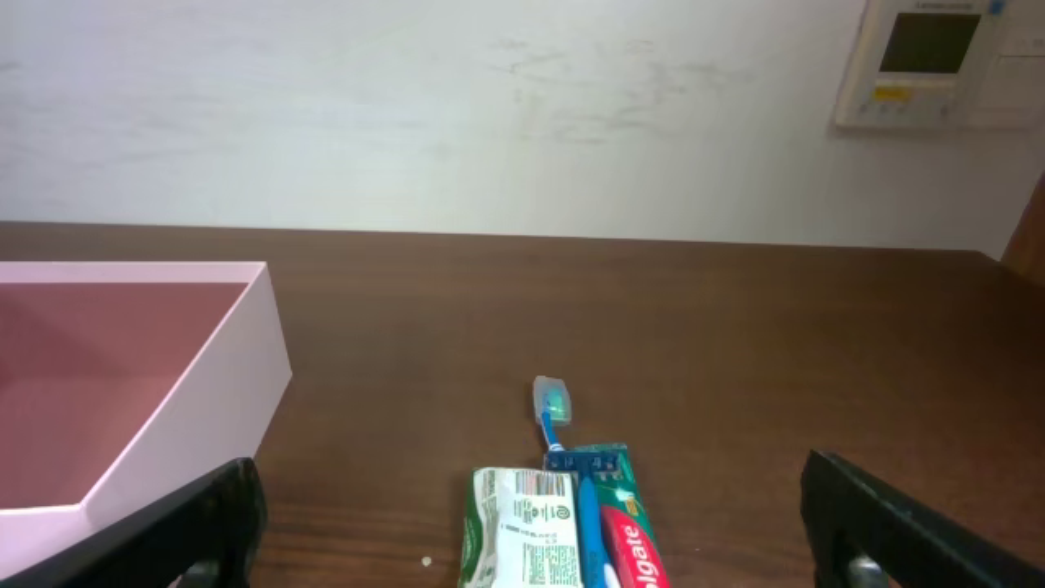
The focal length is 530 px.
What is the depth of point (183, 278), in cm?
34.1
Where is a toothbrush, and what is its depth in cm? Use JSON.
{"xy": [578, 463], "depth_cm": 29.1}
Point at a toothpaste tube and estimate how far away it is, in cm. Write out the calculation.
Position in the image: (629, 539)
Edge pixels: (603, 523), (644, 510)
Apparent span = √((644 - 603)² + (523 - 510)²) = 43 px
True span ≈ 2.2 cm
Depth = focal length × true span / apparent span = 530 × 2.2 / 43 = 27.1 cm
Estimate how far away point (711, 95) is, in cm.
54.9
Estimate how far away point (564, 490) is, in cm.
27.1
